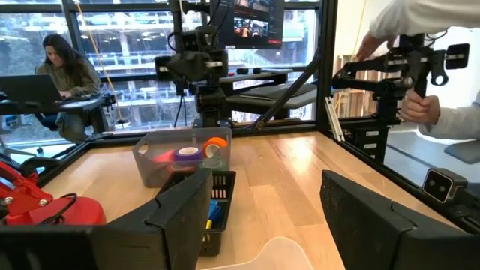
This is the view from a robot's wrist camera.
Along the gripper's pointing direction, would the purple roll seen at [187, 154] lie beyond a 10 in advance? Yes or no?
yes
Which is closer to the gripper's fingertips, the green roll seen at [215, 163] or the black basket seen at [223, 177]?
Closest is the black basket.
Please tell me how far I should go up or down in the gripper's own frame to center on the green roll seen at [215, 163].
Go 6.9 in down.
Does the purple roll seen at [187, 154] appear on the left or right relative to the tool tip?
Left.
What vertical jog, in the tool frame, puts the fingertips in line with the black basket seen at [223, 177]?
Shift 6.2 in down.
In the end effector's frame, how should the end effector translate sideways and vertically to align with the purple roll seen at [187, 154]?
Shift 5.0 in left and 6.1 in down.
